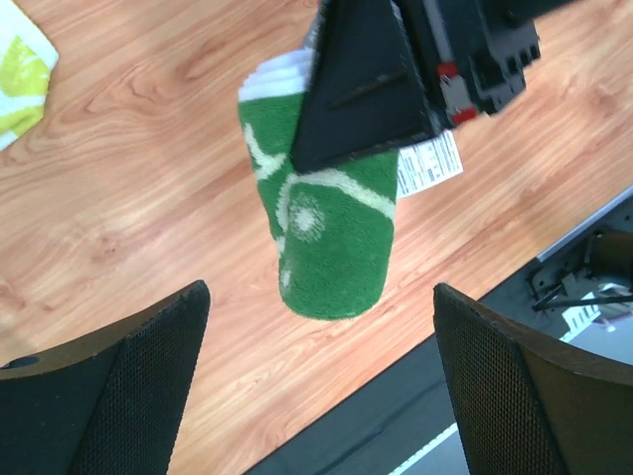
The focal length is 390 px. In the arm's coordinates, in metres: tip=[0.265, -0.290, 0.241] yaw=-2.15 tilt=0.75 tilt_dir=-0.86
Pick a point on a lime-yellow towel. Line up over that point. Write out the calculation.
Lime-yellow towel: at (30, 56)
Going straight down, the gripper lands at: (300, 270)
Gap right in the image ≈ -0.177 m
Gap up in the image ≈ 0.135 m
Image right, in the arm's axes = (cos(yaw), sin(yaw)) = (cos(-2.15), sin(-2.15)) = (-0.547, -0.837)
Image up, in the arm's axes = (-sin(yaw), cos(yaw)) = (0.837, -0.547)
Move = gap right × image right + gap up × image up = -0.177 × (-0.547, -0.837) + 0.135 × (0.837, -0.547) = (0.210, 0.074) m
New position = tip + move = (0.265, -0.290) + (0.210, 0.074) = (0.475, -0.216) m
Length of the move = √(0.210² + 0.074²) = 0.223 m
Lined up already (within 0.02 m)? 0.223 ≥ 0.02, so no
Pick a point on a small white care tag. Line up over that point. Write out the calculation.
Small white care tag: at (427, 163)
Going straight down, the gripper lands at: (300, 270)
Gap right in the image ≈ 0.066 m
Gap up in the image ≈ 0.051 m
Image right, in the arm's axes = (cos(yaw), sin(yaw)) = (cos(-2.15), sin(-2.15)) = (-0.547, -0.837)
Image up, in the arm's axes = (-sin(yaw), cos(yaw)) = (0.837, -0.547)
Move = gap right × image right + gap up × image up = 0.066 × (-0.547, -0.837) + 0.051 × (0.837, -0.547) = (0.007, -0.083) m
New position = tip + move = (0.265, -0.290) + (0.007, -0.083) = (0.272, -0.373) m
Length of the move = √(0.007² + (-0.083)²) = 0.083 m
Lined up already (within 0.02 m)? 0.083 ≥ 0.02, so no
